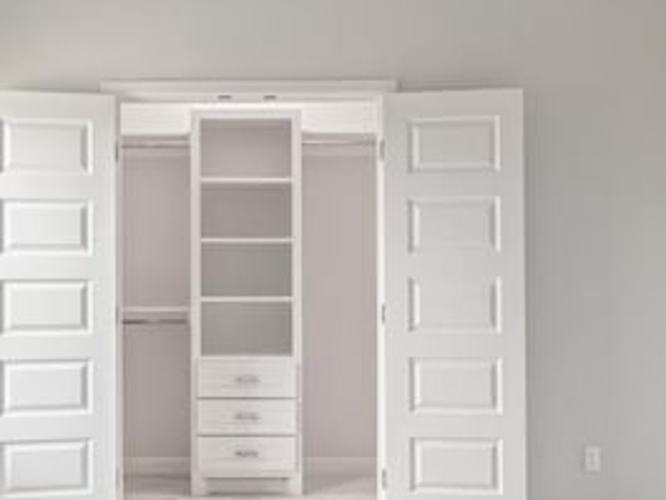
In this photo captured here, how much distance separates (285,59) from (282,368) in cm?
185

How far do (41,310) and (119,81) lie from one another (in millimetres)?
1169

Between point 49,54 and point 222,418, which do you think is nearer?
point 49,54

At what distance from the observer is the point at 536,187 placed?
4191mm

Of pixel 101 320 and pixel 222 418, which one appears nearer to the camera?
pixel 101 320

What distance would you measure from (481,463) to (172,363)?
228cm

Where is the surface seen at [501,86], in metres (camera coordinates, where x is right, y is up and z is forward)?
(0.80, 0.78, 4.20)

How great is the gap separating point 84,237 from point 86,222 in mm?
72

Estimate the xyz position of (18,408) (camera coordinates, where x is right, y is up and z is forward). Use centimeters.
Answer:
(-148, -74, 376)

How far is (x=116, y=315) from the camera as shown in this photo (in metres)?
3.92

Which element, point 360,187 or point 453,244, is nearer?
point 453,244

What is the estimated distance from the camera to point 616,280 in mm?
4214

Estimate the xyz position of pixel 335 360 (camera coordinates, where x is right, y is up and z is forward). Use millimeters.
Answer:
(3, -737, 5545)

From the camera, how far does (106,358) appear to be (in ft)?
12.7

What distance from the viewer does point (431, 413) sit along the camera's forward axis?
4.01 m

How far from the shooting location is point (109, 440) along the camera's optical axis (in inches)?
153

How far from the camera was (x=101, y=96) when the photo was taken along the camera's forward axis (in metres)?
3.94

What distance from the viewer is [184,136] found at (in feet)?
17.6

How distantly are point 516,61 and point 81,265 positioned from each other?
231 centimetres

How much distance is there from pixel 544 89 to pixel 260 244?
204cm

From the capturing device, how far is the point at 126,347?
5.41 metres
